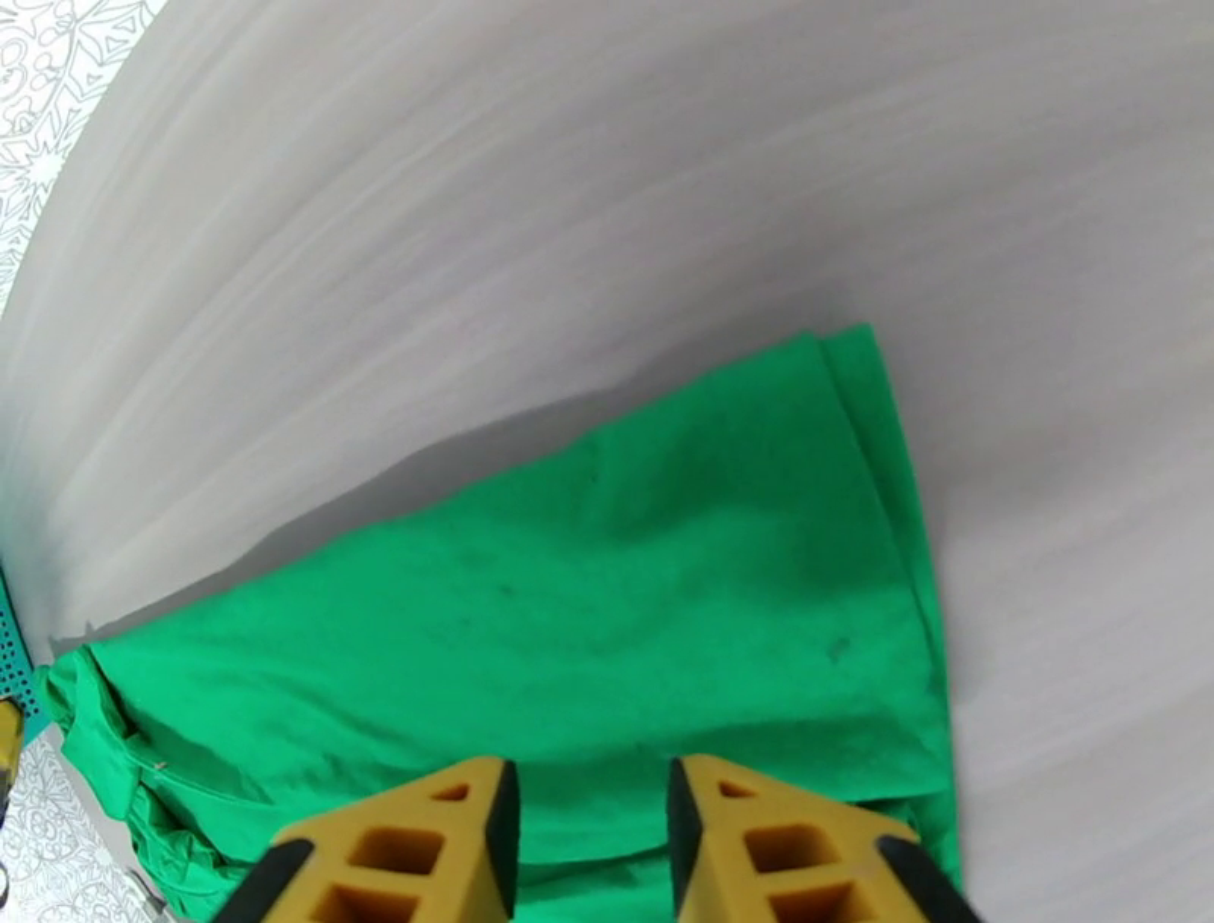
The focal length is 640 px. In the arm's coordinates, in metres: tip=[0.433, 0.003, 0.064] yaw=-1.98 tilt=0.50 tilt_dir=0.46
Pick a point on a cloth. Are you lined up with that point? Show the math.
Cloth: pixel (701, 579)
Where the gripper would land: (703, 659)
Offset right in the image: about 0.000 m
Offset up in the image: about 0.018 m
Image right, in the arm's axes = (cos(yaw), sin(yaw)) = (cos(-1.98), sin(-1.98)) = (-0.398, -0.917)
Image up, in the arm's axes = (-sin(yaw), cos(yaw)) = (0.917, -0.398)
Move = offset right * image right + offset up * image up = 0.000 * (-0.398, -0.917) + 0.018 * (0.917, -0.398) = (0.017, -0.007) m
Goal = tip + move = (0.433, 0.003) + (0.017, -0.007) = (0.450, -0.004) m
Distance to move = sqrt(0.017^2 + (-0.007)^2) = 0.018 m
Lined up (within 0.02 m)? 0.018 < 0.02, so yes
